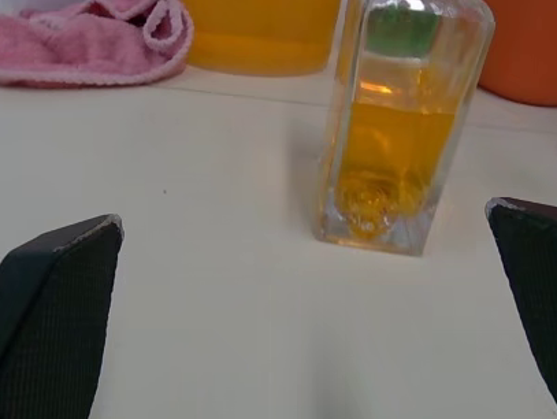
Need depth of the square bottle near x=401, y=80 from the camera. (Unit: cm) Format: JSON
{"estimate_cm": 23}

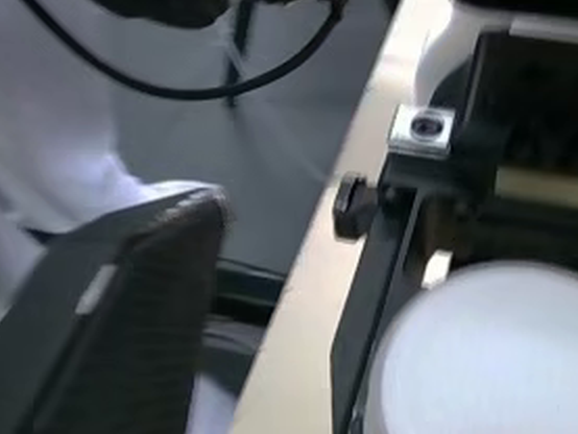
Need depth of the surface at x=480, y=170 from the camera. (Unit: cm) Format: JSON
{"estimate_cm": 14}

